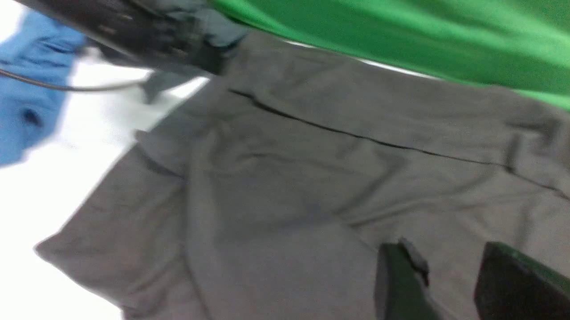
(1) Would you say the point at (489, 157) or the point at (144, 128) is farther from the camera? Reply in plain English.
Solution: The more distant is the point at (144, 128).
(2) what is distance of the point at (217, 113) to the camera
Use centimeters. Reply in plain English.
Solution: That's 58.2 cm.
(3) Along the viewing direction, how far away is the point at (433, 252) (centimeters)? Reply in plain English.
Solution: Looks like 42.8 cm.
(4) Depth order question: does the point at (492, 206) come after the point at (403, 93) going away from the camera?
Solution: No
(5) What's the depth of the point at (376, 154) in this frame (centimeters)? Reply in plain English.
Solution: The depth is 50.9 cm.
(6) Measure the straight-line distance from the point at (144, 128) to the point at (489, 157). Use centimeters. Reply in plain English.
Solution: About 46.1 cm, straight-line.
